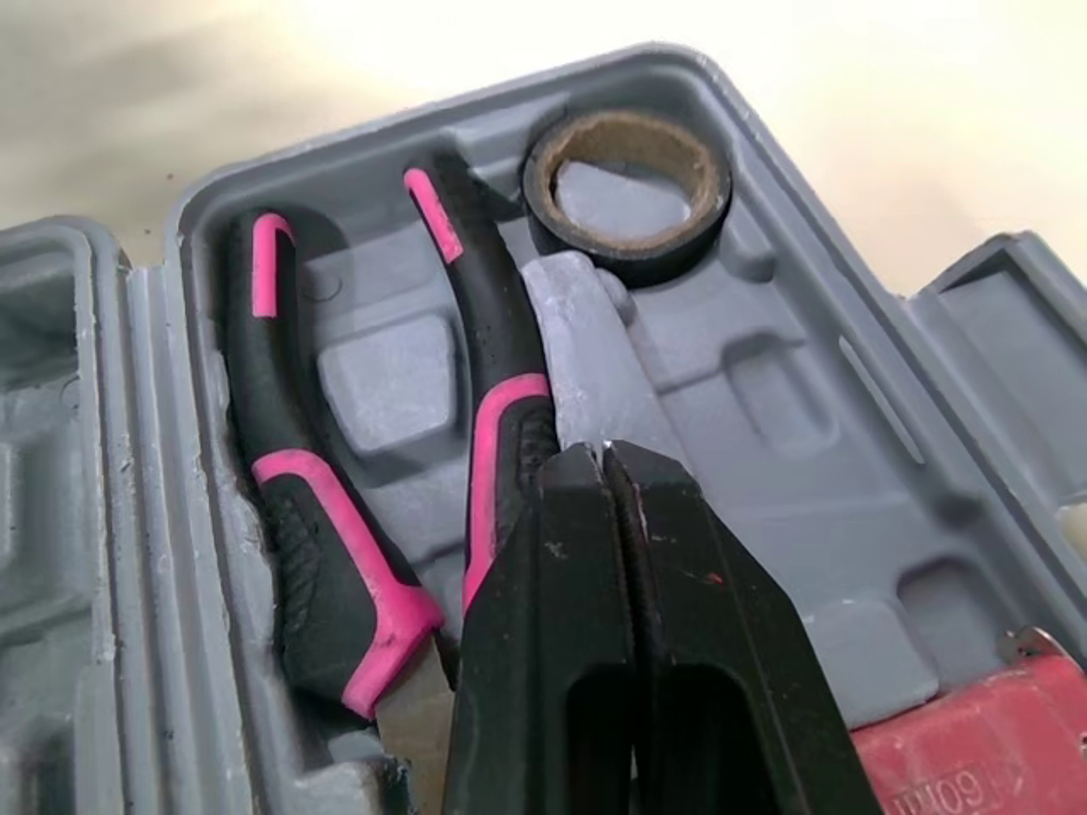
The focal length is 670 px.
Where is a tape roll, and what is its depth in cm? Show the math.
Position in the image: (608, 136)
Edge pixels: (531, 155), (716, 231)
Size in the image = √((716 - 531)² + (231 - 155)²) = 200 px
Actual size ≈ 4.3 cm
Depth = focal length × actual size / size in the image = 670 × 4.3 / 200 = 14.4 cm
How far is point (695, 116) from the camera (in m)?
0.147
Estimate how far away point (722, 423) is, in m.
0.122
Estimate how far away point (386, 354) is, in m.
0.132
